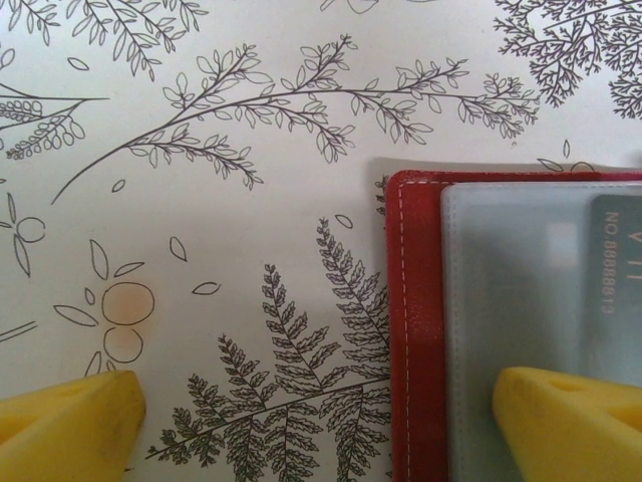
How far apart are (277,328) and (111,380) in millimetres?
38

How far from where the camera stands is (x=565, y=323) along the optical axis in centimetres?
9.4

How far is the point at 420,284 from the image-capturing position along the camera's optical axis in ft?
0.310

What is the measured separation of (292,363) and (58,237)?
6.6cm

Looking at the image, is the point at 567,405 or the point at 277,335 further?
the point at 277,335

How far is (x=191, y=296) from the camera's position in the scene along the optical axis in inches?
3.85

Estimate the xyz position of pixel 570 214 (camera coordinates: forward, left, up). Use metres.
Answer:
(0.093, -0.059, 0.007)

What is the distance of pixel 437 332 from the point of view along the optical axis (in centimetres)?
9.4

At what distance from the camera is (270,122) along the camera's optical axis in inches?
4.04

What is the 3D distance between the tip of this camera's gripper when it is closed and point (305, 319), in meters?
0.017

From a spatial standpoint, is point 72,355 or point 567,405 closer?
point 567,405

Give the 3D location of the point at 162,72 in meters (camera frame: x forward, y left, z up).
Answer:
(0.102, 0.043, 0.044)

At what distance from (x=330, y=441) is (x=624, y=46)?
136 millimetres

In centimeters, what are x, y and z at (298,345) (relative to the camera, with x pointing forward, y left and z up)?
(9.9, 0.7, -2.6)

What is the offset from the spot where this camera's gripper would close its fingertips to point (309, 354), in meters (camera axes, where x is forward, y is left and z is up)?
(0.005, 0.006, 0.006)

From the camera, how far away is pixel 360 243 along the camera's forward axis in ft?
0.334

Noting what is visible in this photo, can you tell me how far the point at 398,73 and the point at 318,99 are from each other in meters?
0.023

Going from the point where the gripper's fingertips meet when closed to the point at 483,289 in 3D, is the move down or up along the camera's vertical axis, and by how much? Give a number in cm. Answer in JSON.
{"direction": "up", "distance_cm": 2.3}

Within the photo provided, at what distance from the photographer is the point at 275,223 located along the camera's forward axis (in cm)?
10.1

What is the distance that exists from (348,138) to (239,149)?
0.029 metres

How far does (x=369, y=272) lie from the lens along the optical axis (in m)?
0.101

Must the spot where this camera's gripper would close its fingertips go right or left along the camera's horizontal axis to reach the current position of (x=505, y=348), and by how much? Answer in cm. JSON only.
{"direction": "right", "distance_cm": 4.2}

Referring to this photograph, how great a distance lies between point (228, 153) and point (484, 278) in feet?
0.233

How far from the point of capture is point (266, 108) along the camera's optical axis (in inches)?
4.05

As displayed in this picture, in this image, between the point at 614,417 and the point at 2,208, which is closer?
the point at 614,417
